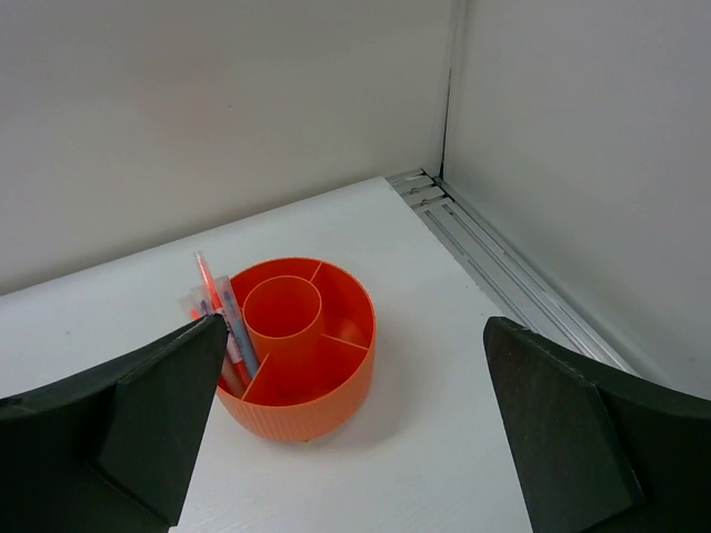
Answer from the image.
- How far would I have to move to get from the surface at x=131, y=181 to the surface at x=106, y=388 in a straight line? Say it as you would aloud.
- forty-eight centimetres
- Is the surface at x=380, y=330 more than 86 centimetres from where the picture was taken? (yes/no)
- no
- From the camera's viewpoint, is the surface at x=106, y=388 closer in than the surface at x=199, y=172? (yes/no)
- yes
- I want to know how far the surface at x=671, y=235 is from the camera. Say it as you would aloud.
- forty centimetres
- How far from the camera would you say the surface at x=512, y=422 is? Say it as you would aloud.
- twelve centimetres
- Can you tell how far the surface at x=131, y=181 is from the camera? Say it as you would aloud.
- fifty centimetres
- Given 20 centimetres, is the surface at x=301, y=288 nearer the camera than that? (yes/no)
- no
- Please compute the straight-line distance between the surface at x=512, y=422 and the surface at x=380, y=330. Say it as you would aloud.
- thirty-five centimetres
